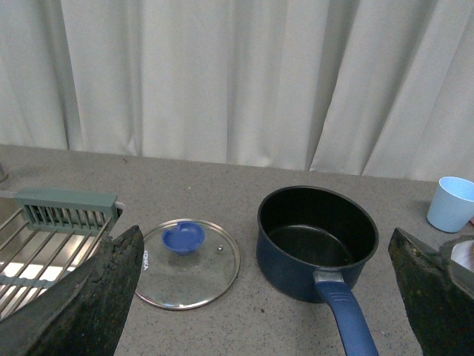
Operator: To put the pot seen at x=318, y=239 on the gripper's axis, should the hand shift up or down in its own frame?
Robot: down
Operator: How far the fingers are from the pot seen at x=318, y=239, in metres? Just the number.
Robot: 0.428
